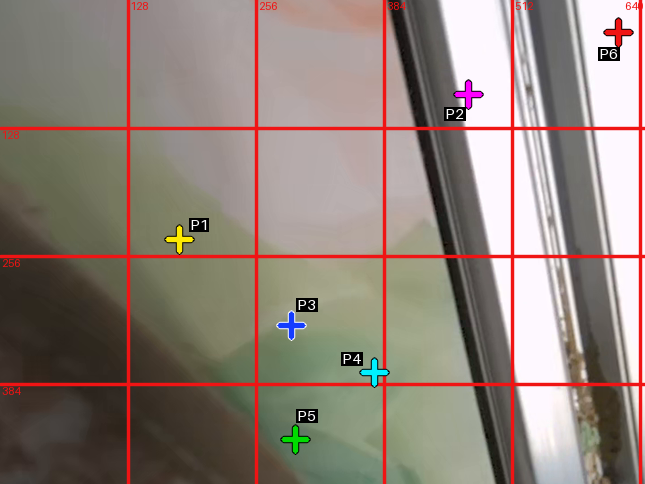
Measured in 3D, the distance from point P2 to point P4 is 0.039 m.
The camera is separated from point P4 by 0.087 m.
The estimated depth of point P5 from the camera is 0.088 m.
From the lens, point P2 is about 0.085 m away.
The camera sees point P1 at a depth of 0.087 m.
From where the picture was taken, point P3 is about 0.088 m away.
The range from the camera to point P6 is 0.084 m.
